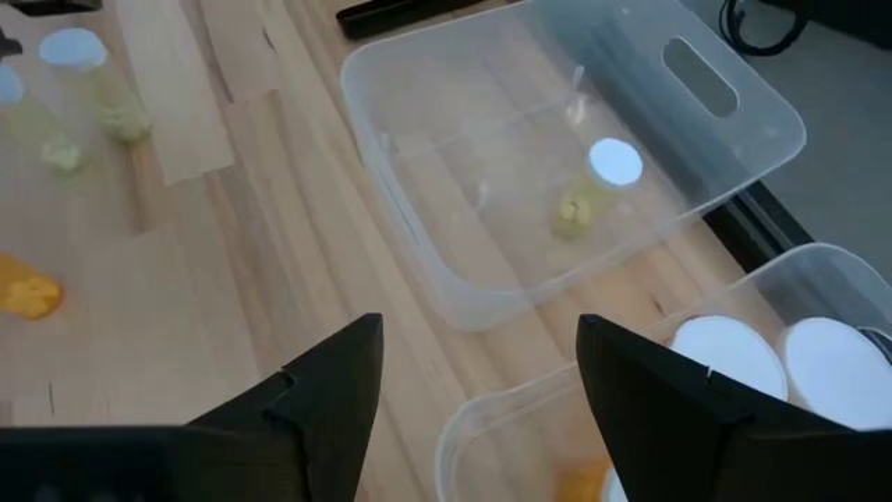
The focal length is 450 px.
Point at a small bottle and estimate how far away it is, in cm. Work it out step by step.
Position in the image: (73, 49)
Edge pixels: (82, 98), (118, 67)
Size in pixels = sqrt((118 - 82)^2 + (98 - 67)^2) = 48 px
Real size: about 2.5 cm
Distance from the camera = focal length * real size / size in pixels = 450 * 2.5 / 48 = 23.4 cm
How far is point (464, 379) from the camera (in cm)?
23.0
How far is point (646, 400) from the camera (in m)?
0.077
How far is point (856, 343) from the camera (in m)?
0.180
